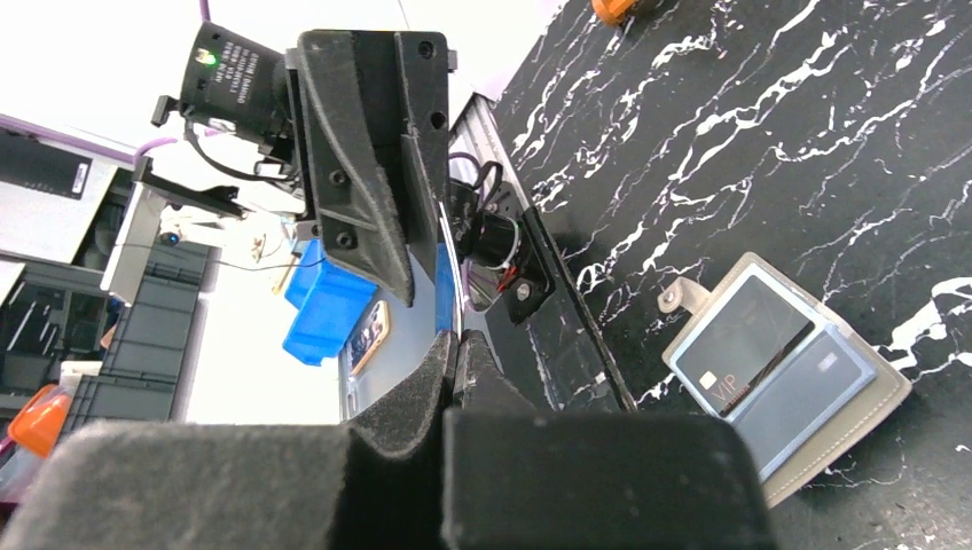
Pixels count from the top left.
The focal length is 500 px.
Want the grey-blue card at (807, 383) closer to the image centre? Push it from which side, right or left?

Right.

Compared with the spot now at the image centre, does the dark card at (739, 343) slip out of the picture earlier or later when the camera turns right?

Later.

